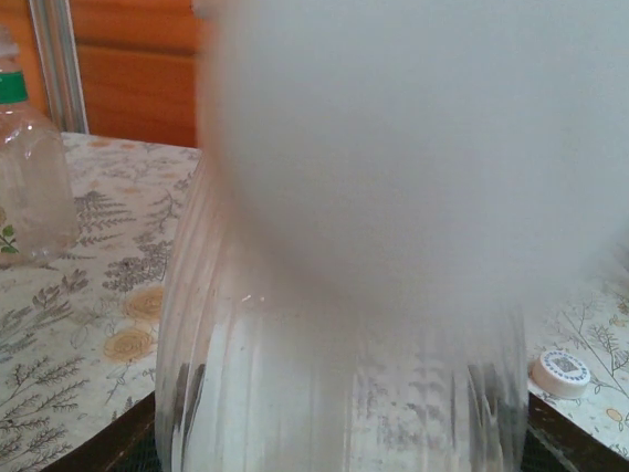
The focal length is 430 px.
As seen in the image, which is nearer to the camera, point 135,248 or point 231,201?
point 231,201

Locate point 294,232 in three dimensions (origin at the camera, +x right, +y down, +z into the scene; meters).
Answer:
(-0.003, -0.001, 0.071)

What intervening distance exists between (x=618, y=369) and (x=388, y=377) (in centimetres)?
28.4

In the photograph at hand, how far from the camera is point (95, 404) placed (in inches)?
8.66

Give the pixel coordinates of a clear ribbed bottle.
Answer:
(342, 395)

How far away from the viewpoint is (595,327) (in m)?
0.308

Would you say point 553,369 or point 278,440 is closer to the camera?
point 278,440

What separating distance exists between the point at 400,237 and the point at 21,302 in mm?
302

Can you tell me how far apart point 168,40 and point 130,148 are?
166mm

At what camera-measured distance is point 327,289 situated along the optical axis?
0.071 meters

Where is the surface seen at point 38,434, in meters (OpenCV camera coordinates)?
(-0.128, 0.092, 0.202)

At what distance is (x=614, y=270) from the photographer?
392 millimetres

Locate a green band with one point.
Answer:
[1, 88]

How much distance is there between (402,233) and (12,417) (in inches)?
9.02

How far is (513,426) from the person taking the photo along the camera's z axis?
6.6cm

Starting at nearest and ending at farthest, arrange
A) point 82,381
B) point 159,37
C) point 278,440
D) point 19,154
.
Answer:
point 278,440 → point 82,381 → point 19,154 → point 159,37

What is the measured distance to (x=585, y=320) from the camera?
0.316 m

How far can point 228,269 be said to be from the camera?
0.228 feet

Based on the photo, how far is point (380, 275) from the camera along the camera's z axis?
0.070 meters
